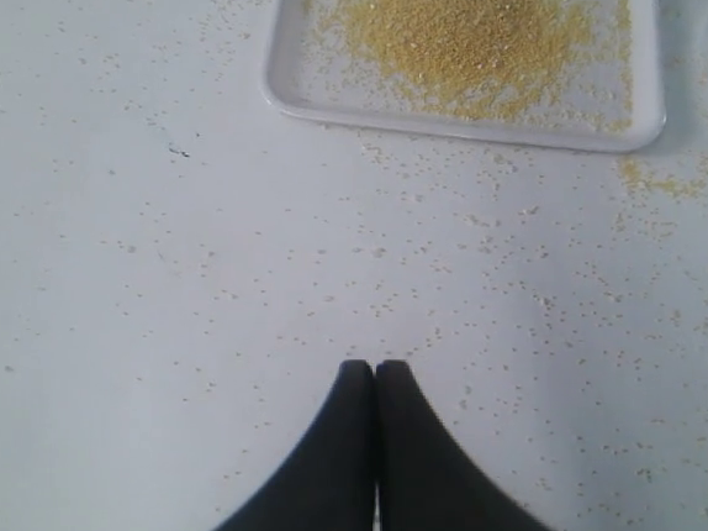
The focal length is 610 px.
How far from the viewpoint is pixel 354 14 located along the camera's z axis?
0.42 m

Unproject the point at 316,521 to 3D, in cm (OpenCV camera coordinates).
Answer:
(-0.4, 2.8, 6.8)

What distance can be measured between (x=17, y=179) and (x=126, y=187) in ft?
0.22

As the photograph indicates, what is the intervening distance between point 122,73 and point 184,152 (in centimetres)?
7.5

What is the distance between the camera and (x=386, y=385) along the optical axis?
104 mm

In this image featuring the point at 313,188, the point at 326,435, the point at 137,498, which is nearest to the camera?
the point at 326,435

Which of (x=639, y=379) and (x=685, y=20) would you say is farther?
(x=685, y=20)

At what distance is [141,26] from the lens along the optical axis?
1.372ft

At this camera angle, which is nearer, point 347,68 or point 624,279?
point 624,279

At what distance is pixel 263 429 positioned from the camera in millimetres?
334

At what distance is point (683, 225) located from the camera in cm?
36.8

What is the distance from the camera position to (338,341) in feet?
1.15

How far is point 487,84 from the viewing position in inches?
15.62

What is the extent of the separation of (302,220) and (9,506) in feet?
0.71

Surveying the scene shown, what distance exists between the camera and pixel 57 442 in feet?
1.09

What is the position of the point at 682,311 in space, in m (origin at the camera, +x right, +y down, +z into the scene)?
(0.189, 0.026, 0.351)

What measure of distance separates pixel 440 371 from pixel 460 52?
211 millimetres

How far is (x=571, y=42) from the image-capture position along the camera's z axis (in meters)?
0.41

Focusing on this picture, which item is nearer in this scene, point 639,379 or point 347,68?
point 639,379

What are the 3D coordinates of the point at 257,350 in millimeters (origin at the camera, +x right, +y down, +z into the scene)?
(-55, 48, 347)

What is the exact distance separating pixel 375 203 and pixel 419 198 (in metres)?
0.03

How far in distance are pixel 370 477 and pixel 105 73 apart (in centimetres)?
39.3

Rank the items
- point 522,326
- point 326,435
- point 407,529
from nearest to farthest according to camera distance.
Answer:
point 407,529 < point 326,435 < point 522,326
